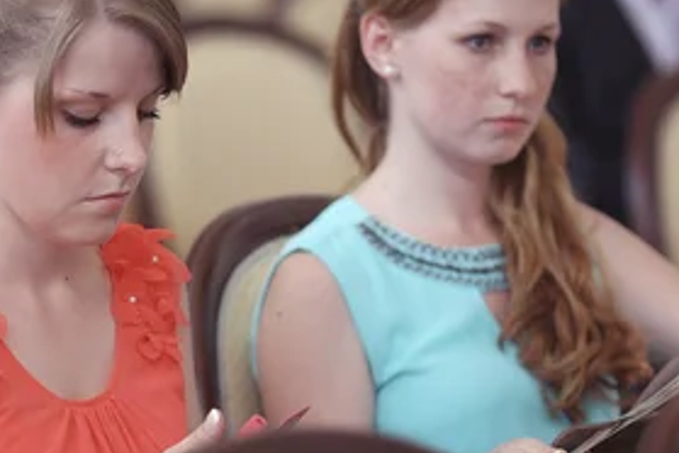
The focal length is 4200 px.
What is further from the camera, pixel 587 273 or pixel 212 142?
pixel 212 142

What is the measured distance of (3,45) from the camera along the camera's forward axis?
12.7 feet

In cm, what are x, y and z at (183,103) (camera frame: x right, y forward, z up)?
(-27, 723, 21)

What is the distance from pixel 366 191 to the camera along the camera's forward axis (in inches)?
196

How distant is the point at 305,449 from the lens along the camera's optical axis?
2.89m

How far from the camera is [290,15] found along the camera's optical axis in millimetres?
10641

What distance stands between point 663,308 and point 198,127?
7.52 feet

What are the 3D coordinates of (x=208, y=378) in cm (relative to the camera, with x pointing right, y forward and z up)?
(-15, 480, -17)

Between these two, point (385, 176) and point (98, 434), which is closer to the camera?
point (98, 434)

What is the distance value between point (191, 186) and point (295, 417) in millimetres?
3306

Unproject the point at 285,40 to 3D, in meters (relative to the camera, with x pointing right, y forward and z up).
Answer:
(-0.10, 7.58, 0.34)

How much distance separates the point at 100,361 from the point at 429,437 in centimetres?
71

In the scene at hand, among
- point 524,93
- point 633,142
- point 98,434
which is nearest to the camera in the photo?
point 98,434

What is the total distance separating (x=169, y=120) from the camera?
7.24 metres

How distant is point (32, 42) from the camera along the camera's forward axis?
3831 mm

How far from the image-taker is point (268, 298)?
478 centimetres

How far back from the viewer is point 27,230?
4.02 meters

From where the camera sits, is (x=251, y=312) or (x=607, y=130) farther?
(x=607, y=130)

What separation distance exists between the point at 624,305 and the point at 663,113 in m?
1.55

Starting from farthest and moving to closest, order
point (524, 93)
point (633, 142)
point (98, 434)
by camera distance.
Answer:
1. point (633, 142)
2. point (524, 93)
3. point (98, 434)

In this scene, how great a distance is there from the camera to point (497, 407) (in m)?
4.78

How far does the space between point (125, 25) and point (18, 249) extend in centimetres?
29

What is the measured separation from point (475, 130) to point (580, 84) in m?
2.60
